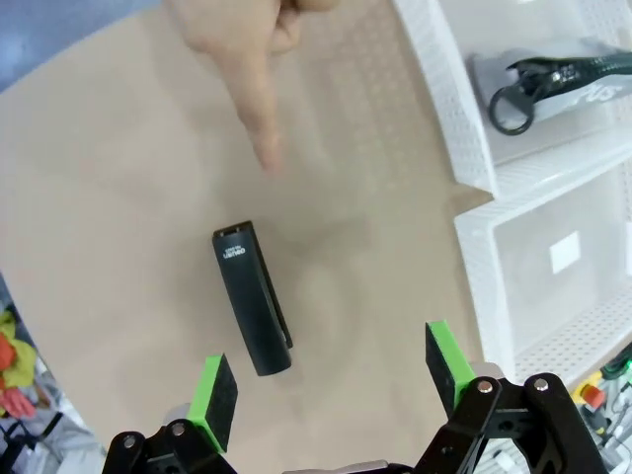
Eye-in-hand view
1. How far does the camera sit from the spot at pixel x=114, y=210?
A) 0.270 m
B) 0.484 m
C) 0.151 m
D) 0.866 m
A) 0.270 m
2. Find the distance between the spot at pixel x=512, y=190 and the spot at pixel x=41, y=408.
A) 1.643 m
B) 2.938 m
A) 1.643 m
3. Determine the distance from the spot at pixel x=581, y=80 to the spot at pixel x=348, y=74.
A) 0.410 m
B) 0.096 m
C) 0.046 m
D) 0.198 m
D) 0.198 m
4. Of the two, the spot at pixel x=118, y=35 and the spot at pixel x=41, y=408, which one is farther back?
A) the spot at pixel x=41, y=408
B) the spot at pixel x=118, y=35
A) the spot at pixel x=41, y=408
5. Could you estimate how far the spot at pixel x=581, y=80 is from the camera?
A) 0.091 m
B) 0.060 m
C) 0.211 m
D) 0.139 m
C) 0.211 m
